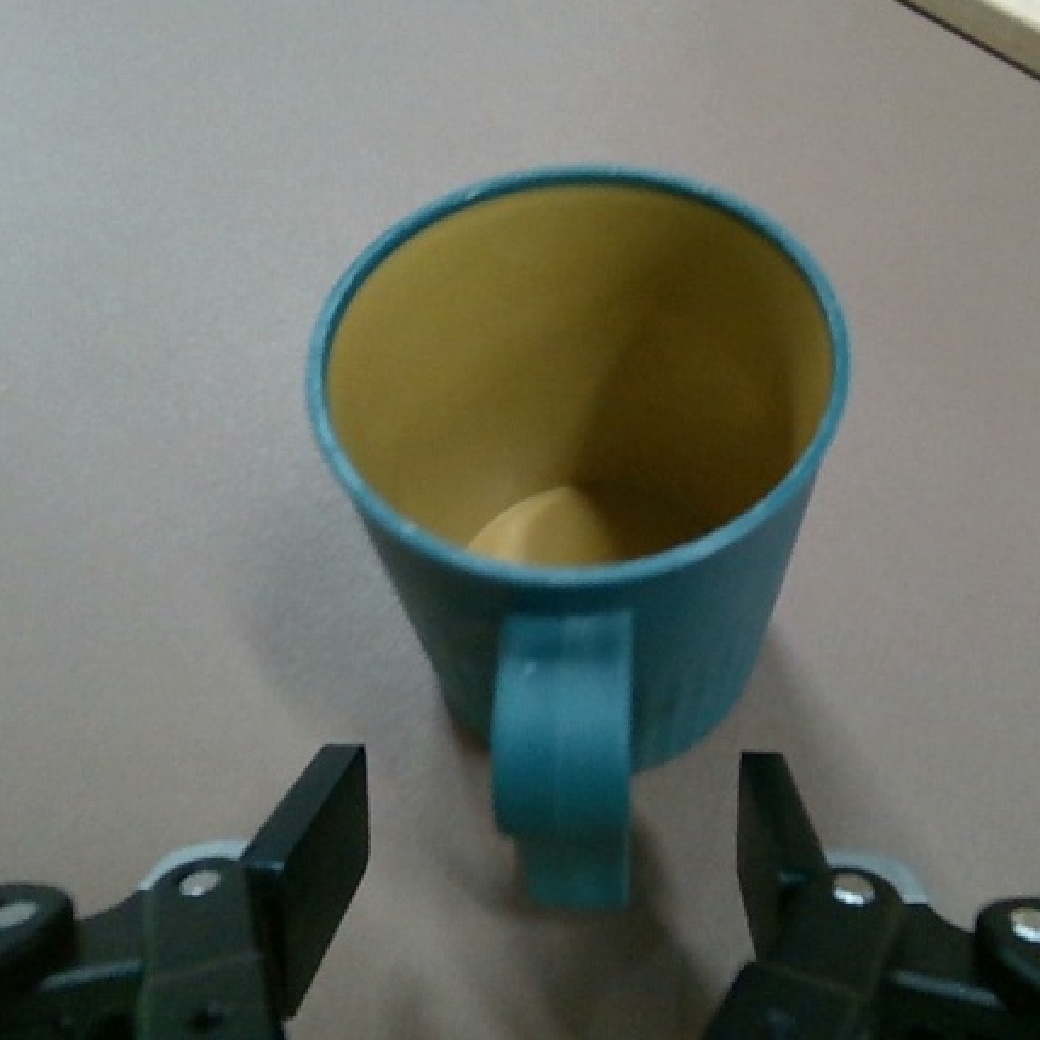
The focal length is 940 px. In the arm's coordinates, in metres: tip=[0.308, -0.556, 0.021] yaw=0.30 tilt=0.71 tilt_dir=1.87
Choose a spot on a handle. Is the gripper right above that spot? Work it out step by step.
Handle: pixel (561, 762)
Where the gripper would land: (552, 823)
Error right in the image ≈ 0.005 m
Error up in the image ≈ -0.008 m (measured in the arm's xy plane; from this camera angle, the point appears above the landing spot)
Image right, in the arm's axes = (cos(yaw), sin(yaw)) = (cos(0.30), sin(0.30)) = (0.955, 0.296)
Image up, in the arm's axes = (-sin(yaw), cos(yaw)) = (-0.296, 0.955)
Move = error right × image right + error up × image up = 0.005 × (0.955, 0.296) + (-0.008) × (-0.296, 0.955) = (0.007, -0.006) m
Target = tip + move = (0.308, -0.556) + (0.007, -0.006) = (0.315, -0.562) m
Length of the move = √(0.007² + (-0.006)²) = 0.009 m
Lined up (within 0.02 m)? 0.009 < 0.02, so yes
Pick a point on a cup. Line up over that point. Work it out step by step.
Cup: pixel (583, 435)
Where the gripper would land: (552, 823)
Error right in the image ≈ 0.005 m
Error up in the image ≈ 0.091 m
Image right, in the arm's axes = (cos(yaw), sin(yaw)) = (cos(0.30), sin(0.30)) = (0.955, 0.296)
Image up, in the arm's axes = (-sin(yaw), cos(yaw)) = (-0.296, 0.955)
Move = error right × image right + error up × image up = 0.005 × (0.955, 0.296) + 0.091 × (-0.296, 0.955) = (-0.022, 0.088) m
Target = tip + move = (0.308, -0.556) + (-0.022, 0.088) = (0.286, -0.468) m
Length of the move = √((-0.022)² + 0.088²) = 0.091 m
Lined up to begin with (within 0.02 m)? 0.091 ≥ 0.02, so no
